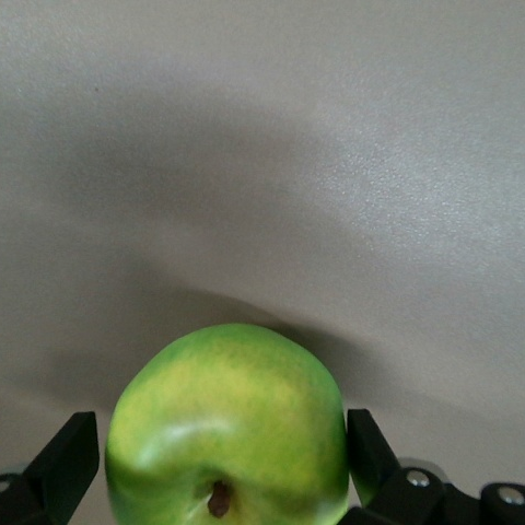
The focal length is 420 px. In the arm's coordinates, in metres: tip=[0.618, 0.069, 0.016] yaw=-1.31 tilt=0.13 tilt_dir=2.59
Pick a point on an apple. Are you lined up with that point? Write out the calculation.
Apple: pixel (228, 428)
Going straight down, the gripper lands at: (221, 418)
Error right in the picture ~ 0.009 m
Error up in the picture ~ 0.025 m (as if seen from straight overhead; perspective puts the point's pixel below the landing spot)
Picture right, in the arm's axes = (cos(yaw), sin(yaw)) = (cos(-1.31), sin(-1.31)) = (0.258, -0.966)
Picture up, in the arm's axes = (-sin(yaw), cos(yaw)) = (0.966, 0.258)
Move = error right * picture right + error up * picture up = 0.009 * (0.258, -0.966) + 0.025 * (0.966, 0.258) = (0.026, -0.002) m
Target = tip + move = (0.618, 0.069) + (0.026, -0.002) = (0.644, 0.067) m
Length of the move = sqrt(0.026**2 + (-0.002)**2) = 0.026 m
Lined up (within 0.02 m)? 0.026 >= 0.02, so no
